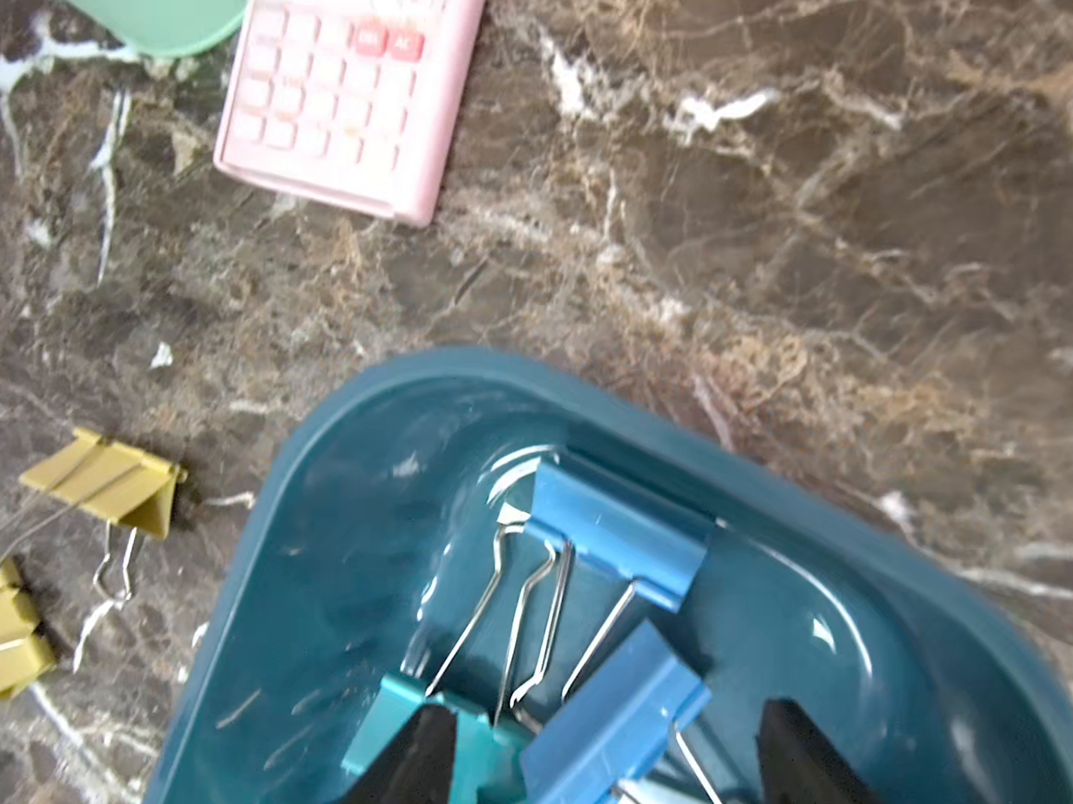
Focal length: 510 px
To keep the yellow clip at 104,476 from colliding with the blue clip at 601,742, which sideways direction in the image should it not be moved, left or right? Right.
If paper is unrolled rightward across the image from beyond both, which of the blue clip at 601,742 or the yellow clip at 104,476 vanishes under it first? The yellow clip.
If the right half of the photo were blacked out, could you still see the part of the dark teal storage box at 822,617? No.
